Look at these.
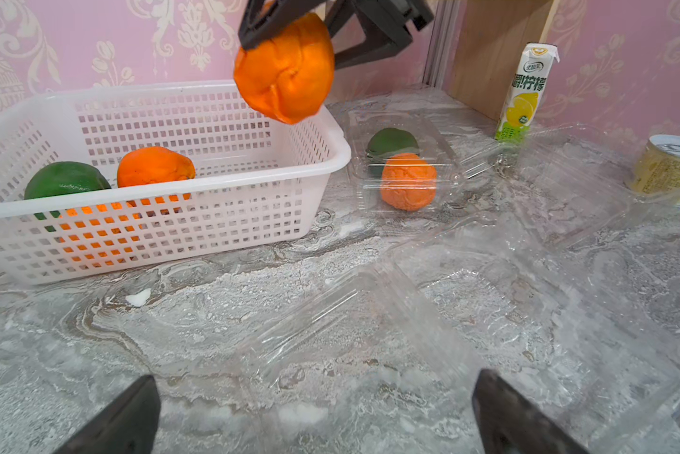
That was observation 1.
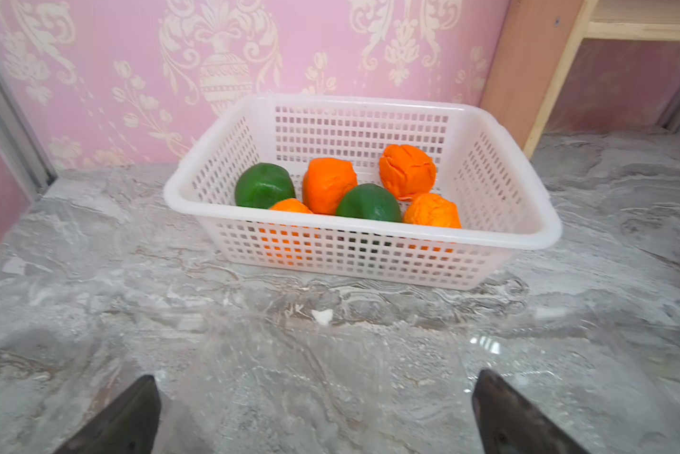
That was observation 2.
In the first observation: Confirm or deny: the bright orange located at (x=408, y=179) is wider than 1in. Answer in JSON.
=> {"result": true}
